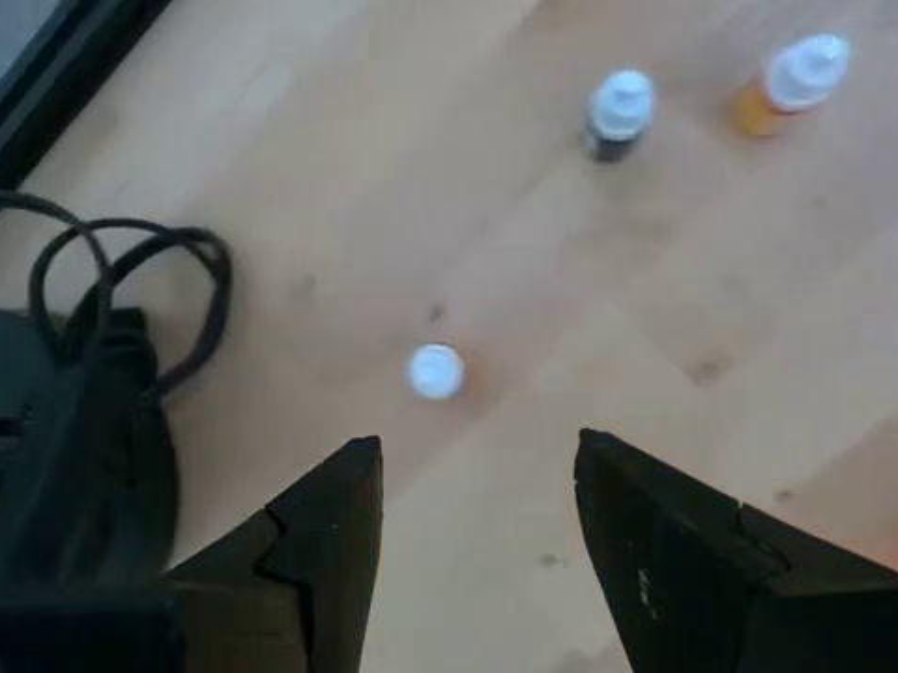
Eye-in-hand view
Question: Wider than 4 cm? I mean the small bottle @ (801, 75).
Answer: No.

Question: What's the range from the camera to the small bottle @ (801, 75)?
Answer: 17.2 cm.

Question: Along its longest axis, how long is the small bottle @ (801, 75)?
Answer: 4.1 cm.

